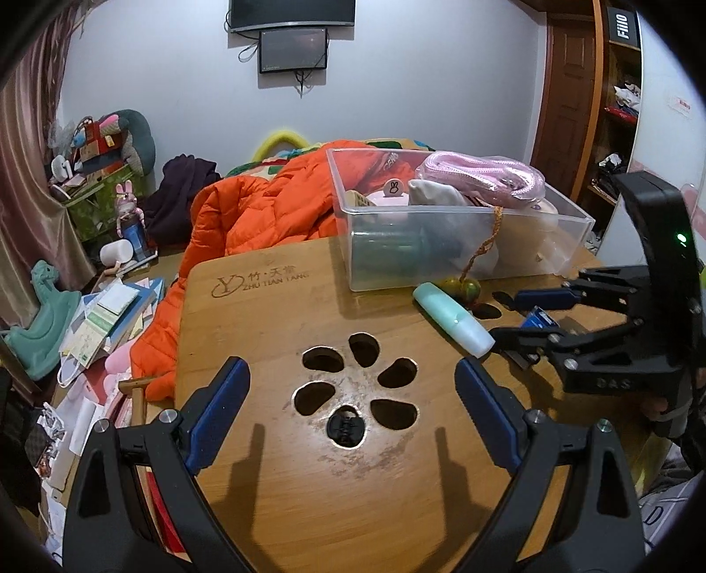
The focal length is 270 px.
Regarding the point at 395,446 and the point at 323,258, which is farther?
the point at 323,258

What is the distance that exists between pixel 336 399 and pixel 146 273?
33.44 inches

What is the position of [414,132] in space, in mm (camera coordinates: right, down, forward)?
(436, -1093, 1701)

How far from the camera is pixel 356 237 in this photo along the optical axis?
0.175 metres

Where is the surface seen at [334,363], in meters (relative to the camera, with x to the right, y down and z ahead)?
(-0.013, 0.052, 0.172)

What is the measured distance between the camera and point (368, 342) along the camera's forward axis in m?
0.183

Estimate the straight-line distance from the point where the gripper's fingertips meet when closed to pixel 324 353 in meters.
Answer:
0.049

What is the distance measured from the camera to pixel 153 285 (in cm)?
58.6

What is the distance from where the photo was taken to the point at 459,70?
4.587 ft

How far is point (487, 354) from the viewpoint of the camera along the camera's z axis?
17.2cm

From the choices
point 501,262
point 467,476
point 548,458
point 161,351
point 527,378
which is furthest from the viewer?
point 161,351

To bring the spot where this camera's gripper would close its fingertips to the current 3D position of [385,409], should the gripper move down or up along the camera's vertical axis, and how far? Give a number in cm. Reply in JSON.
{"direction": "down", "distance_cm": 3.8}

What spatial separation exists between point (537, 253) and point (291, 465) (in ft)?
0.854

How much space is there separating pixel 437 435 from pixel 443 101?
6.896 ft

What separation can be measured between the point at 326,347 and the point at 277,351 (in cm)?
3.3

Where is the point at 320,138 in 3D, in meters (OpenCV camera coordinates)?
(-0.218, -0.956, 1.584)

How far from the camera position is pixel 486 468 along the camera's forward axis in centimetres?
11.2

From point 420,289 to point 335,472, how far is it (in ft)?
0.459

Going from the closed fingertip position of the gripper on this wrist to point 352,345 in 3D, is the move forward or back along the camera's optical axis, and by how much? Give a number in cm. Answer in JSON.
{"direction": "forward", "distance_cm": 5.2}

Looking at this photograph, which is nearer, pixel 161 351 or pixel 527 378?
pixel 527 378

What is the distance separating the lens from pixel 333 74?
1308 millimetres

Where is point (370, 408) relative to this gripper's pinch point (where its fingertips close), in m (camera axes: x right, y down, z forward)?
(0.010, 0.037, 0.015)

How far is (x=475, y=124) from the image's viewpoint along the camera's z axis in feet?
5.671

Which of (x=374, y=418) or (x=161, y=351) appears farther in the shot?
(x=161, y=351)

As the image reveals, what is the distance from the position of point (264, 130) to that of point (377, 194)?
1591 mm

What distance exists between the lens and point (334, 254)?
0.248 m

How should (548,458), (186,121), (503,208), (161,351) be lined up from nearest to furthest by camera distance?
(548,458) < (503,208) < (161,351) < (186,121)
